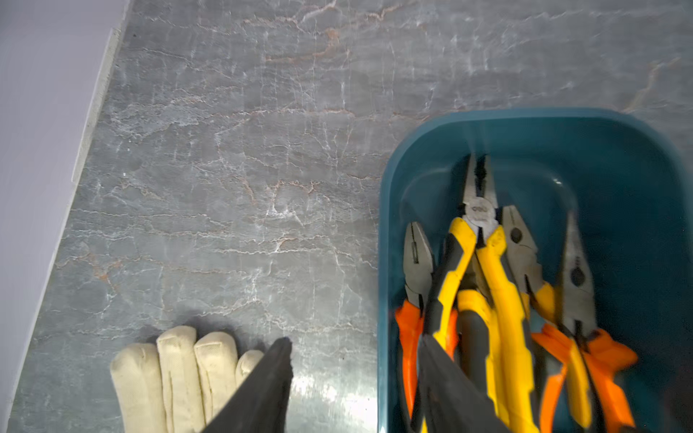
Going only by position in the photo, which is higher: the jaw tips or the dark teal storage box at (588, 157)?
The dark teal storage box at (588, 157) is higher in the photo.

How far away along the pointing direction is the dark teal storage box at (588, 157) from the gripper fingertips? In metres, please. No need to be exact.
0.10 m along the approach axis.

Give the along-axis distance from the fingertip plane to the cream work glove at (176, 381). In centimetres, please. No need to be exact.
That'd be 6 cm.

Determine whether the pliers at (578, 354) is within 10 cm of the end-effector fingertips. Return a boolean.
false

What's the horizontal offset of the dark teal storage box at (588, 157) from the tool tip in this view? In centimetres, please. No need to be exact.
My estimate is 16 cm right.

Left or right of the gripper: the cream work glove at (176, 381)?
Hmm, left.

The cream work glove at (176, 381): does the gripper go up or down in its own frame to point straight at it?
The gripper should go down.

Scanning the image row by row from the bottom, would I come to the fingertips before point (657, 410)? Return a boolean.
False.

